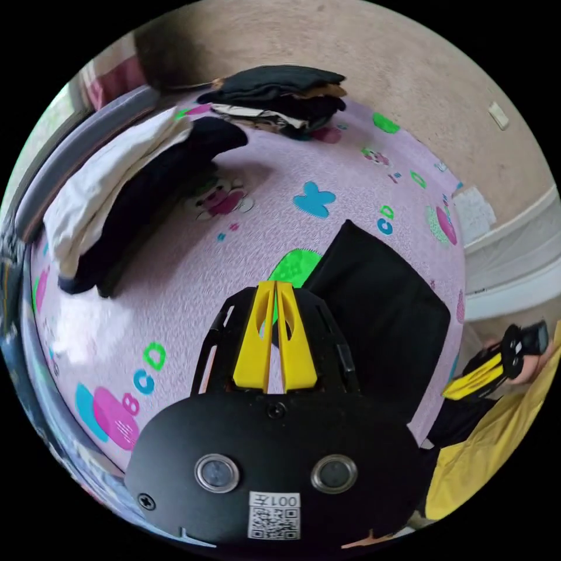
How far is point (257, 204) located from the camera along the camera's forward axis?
0.244 meters

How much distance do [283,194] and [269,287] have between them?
0.210 metres

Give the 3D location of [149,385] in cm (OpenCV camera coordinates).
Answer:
(-18.3, 13.8, 15.5)

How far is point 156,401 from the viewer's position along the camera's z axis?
5.95 inches

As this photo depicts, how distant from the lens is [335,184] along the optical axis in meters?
0.283

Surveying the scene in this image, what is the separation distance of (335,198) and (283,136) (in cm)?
23.4

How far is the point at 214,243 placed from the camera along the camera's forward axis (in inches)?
8.55

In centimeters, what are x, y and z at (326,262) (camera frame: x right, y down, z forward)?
(6.1, -3.1, 22.7)

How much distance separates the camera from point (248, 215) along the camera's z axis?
0.236 m

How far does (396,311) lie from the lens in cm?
21.5

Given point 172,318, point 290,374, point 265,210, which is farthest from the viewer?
point 265,210

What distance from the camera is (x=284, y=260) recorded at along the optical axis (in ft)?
0.739

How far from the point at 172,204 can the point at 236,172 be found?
5.18 inches

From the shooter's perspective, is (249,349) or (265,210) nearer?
(249,349)

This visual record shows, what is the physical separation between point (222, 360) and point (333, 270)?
0.625ft

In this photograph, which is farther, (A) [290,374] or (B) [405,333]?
(B) [405,333]

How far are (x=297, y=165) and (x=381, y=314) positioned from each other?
317 mm

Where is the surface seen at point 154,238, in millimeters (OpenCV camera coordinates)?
(-200, -72, 205)

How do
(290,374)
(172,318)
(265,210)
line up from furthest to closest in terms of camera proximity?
(265,210) > (172,318) > (290,374)

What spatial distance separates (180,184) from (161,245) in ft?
0.313

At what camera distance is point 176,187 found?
187mm

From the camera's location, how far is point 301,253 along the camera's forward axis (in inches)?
9.12

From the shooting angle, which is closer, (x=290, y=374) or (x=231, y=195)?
(x=290, y=374)
